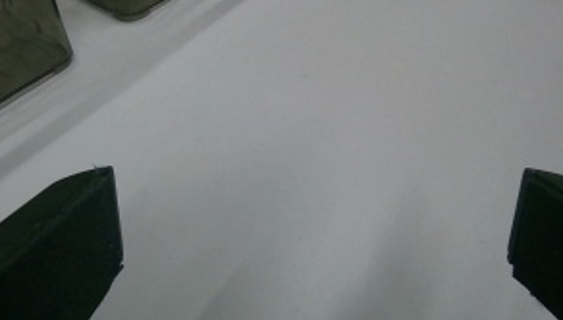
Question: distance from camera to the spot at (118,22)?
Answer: 0.211 m

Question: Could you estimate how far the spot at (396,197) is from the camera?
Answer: 0.160 m

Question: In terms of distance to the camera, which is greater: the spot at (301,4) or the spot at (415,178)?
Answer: the spot at (301,4)

